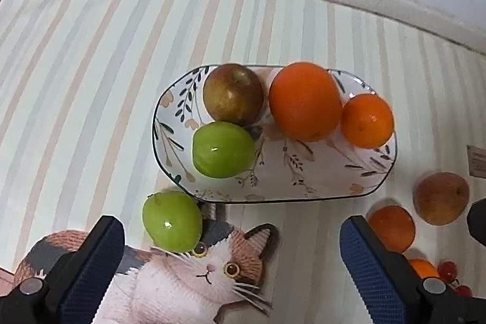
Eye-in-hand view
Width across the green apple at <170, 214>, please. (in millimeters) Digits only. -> 55
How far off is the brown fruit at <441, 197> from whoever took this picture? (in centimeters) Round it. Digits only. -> 30
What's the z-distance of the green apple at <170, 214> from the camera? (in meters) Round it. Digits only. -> 0.28
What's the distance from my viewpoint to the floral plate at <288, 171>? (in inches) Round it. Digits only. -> 14
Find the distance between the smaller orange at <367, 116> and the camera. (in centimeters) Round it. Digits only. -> 33
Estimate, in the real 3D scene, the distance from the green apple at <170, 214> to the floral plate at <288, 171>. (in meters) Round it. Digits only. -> 0.14
